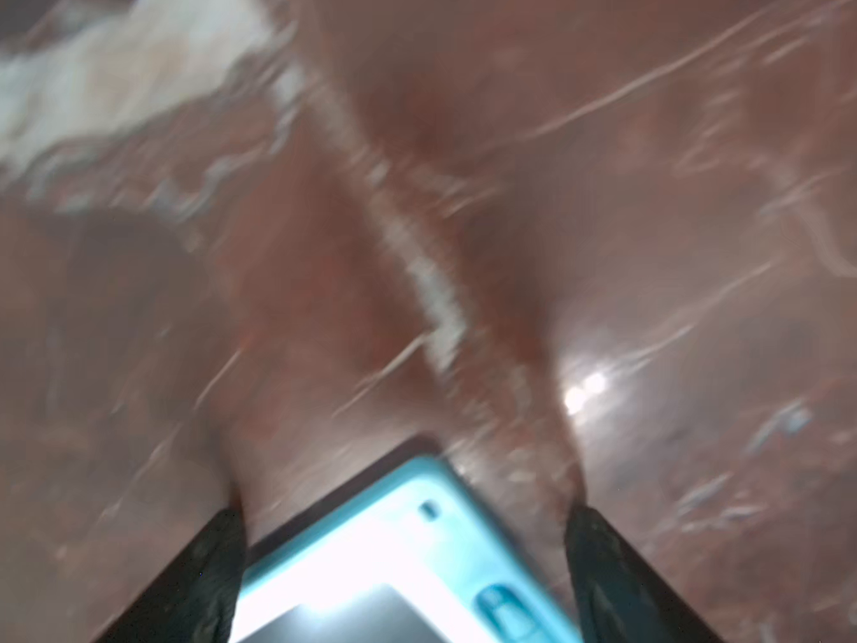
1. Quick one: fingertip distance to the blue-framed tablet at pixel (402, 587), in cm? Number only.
1.4
